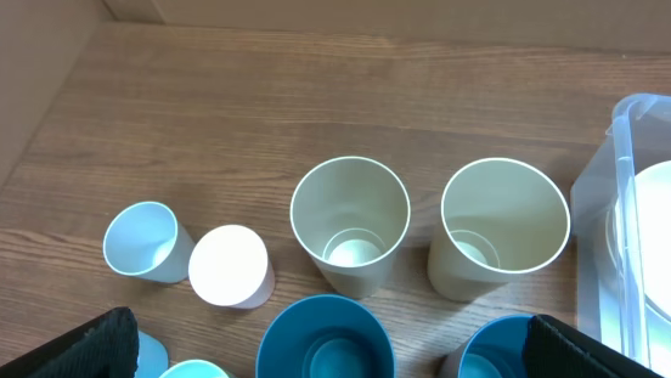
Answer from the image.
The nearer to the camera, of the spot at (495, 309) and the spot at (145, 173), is the spot at (495, 309).
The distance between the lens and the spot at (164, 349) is 0.414 m.
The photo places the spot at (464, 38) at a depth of 0.575 m.
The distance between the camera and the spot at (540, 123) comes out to 0.509 m.
